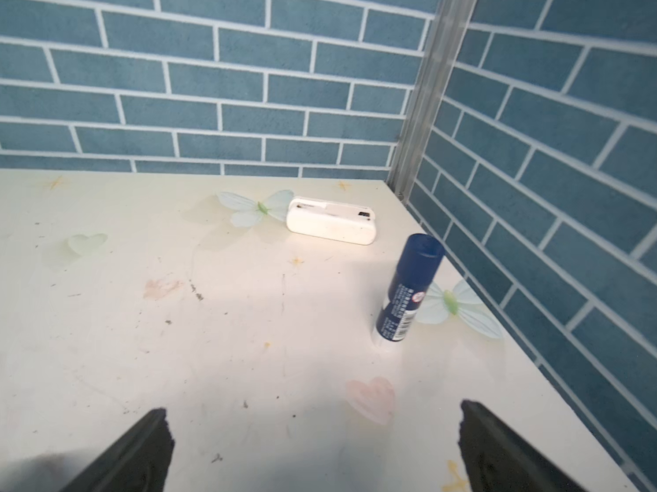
What's the white case's width? (in cm) Round it. Number only.
Answer:
4
Find the real distance, not the image one, between the white case seen at (334, 220) and the blue tube seen at (422, 255). (in cm) Round it. Number only.
Answer:
16
How far away does the white case sit from the point where this was shot? (in cm) Round it. Number only.
Answer:
35
